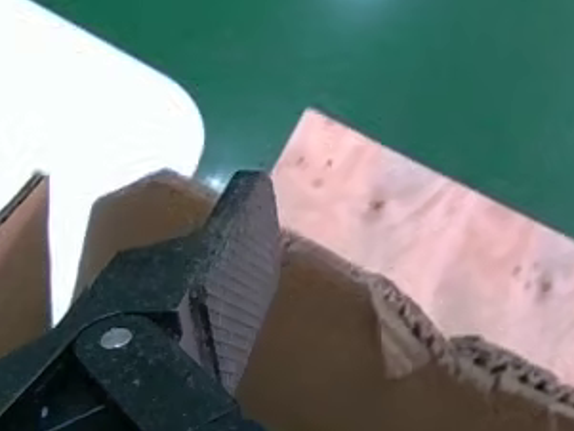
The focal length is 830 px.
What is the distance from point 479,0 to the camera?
0.620 metres

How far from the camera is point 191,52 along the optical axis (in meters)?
0.545

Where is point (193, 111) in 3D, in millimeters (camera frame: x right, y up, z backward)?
(-53, 63, -524)

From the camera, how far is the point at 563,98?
59.7cm

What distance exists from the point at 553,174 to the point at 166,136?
26.1 cm

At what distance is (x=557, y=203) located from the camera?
0.557 meters

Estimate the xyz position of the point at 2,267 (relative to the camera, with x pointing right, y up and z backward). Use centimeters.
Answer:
(-8.6, -1.6, -29.4)

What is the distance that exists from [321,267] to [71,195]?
22.6 cm

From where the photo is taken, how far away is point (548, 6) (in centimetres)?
63.3

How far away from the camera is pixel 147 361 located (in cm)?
10.5

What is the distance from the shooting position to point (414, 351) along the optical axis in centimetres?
30.7

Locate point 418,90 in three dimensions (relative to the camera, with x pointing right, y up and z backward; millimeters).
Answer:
(91, 87, -572)

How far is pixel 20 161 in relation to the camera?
488 millimetres

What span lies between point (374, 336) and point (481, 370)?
0.041 metres

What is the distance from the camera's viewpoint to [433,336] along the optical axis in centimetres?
30.2

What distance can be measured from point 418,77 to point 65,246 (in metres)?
0.253
